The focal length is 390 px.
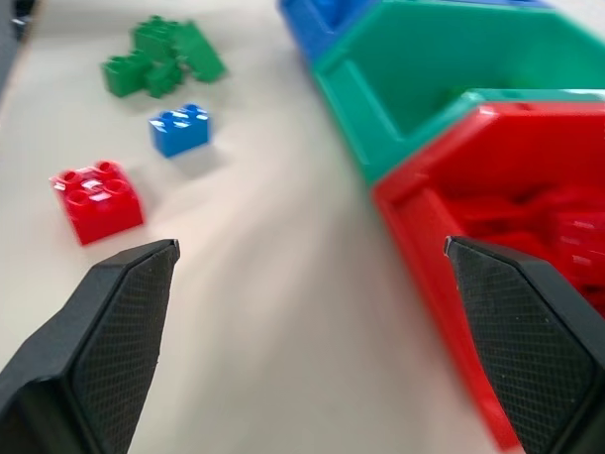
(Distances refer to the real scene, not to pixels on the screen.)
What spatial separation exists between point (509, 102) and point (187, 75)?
0.227 m

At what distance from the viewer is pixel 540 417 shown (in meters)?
0.067

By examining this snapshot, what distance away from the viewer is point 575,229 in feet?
0.558

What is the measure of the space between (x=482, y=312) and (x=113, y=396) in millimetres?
76

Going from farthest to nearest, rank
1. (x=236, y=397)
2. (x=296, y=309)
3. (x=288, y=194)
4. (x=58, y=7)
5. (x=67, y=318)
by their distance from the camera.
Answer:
1. (x=58, y=7)
2. (x=288, y=194)
3. (x=296, y=309)
4. (x=236, y=397)
5. (x=67, y=318)

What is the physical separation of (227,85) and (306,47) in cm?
6.7

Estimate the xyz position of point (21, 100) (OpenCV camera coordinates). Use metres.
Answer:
(-0.184, -0.083, 0.250)

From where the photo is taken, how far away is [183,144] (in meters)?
0.237

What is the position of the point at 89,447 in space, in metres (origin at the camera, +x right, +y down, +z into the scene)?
(-0.033, 0.034, 0.059)

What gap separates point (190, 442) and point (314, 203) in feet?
0.445

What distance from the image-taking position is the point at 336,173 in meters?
0.246

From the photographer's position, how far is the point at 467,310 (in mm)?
95

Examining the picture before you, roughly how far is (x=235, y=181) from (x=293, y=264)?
6.8 centimetres

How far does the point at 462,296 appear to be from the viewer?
3.84 inches

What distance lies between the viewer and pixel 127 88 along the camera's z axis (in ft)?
0.869

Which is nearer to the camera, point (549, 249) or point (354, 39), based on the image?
point (549, 249)

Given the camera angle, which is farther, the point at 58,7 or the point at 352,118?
the point at 58,7

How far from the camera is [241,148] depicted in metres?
0.254

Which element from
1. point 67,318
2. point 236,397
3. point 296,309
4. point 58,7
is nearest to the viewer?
point 67,318

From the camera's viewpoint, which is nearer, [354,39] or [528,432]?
[528,432]

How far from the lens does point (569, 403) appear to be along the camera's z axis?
0.061 m

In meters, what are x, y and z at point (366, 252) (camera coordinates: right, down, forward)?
(0.034, 0.013, 0.207)
